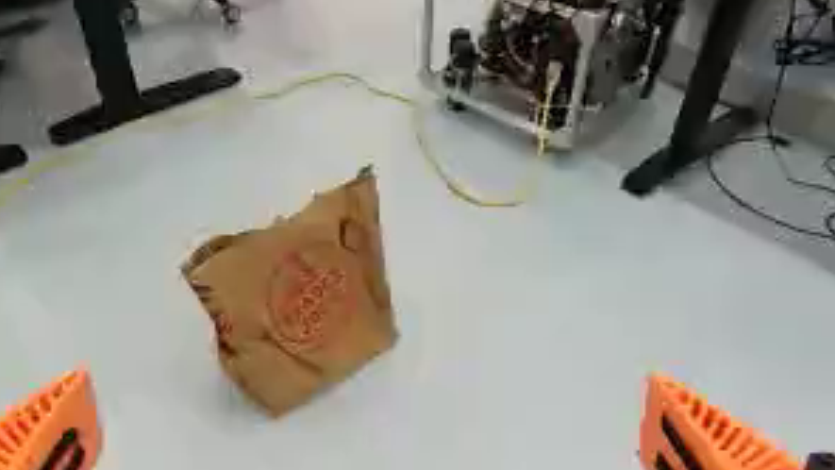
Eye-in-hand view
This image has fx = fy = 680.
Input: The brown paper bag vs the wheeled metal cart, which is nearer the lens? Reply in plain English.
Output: Of the wheeled metal cart and the brown paper bag, the one nearer the lens is the brown paper bag.
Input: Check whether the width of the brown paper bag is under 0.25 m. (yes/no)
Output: no
